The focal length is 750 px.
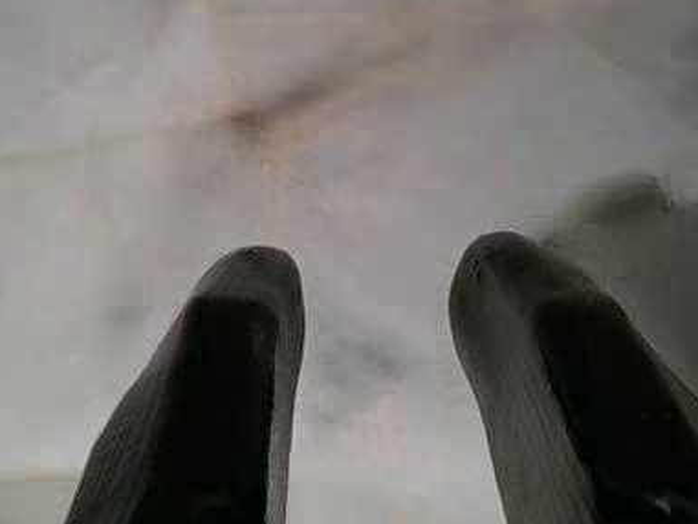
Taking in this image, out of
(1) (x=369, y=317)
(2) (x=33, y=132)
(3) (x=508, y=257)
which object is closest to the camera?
(3) (x=508, y=257)

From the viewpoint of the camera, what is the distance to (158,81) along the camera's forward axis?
0.710 metres

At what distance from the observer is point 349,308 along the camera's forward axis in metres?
0.672

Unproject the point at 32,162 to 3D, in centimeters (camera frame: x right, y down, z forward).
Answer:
(-34.0, -10.7, 78.4)

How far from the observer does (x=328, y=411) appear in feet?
2.243

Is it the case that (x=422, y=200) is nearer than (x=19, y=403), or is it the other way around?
(x=422, y=200)

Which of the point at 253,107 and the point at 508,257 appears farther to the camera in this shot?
the point at 253,107

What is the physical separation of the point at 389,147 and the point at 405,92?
50mm

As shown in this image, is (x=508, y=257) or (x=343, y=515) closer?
(x=508, y=257)

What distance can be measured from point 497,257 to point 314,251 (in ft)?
1.918

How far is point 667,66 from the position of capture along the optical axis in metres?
0.592

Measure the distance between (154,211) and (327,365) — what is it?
22.5 centimetres

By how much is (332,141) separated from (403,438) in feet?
0.885

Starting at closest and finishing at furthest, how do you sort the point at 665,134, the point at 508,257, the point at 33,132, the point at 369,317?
the point at 508,257 → the point at 665,134 → the point at 369,317 → the point at 33,132

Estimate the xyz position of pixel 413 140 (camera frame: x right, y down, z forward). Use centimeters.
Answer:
(5.5, -10.6, 64.5)

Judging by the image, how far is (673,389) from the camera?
0.068 m

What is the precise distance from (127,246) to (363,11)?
12.73 inches

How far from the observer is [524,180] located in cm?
62.6

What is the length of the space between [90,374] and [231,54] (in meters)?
0.358

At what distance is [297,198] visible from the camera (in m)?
0.675

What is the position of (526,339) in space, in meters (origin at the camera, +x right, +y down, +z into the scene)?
(0.018, 0.008, 0.075)

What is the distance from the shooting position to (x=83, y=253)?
0.759 m

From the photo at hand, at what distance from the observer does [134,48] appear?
72.0cm
